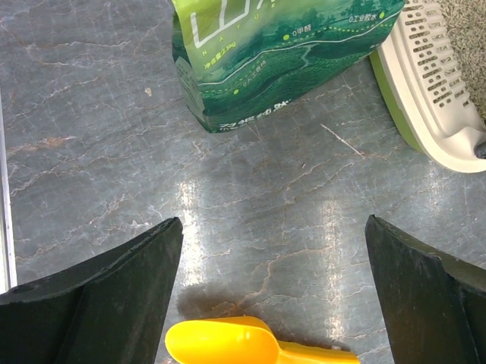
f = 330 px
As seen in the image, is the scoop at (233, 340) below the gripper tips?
yes
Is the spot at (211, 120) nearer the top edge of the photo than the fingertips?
yes
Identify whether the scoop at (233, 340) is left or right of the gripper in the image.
left
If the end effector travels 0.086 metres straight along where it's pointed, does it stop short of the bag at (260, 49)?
yes
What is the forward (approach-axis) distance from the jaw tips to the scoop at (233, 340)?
about 0.5 inches
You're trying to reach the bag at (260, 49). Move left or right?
left
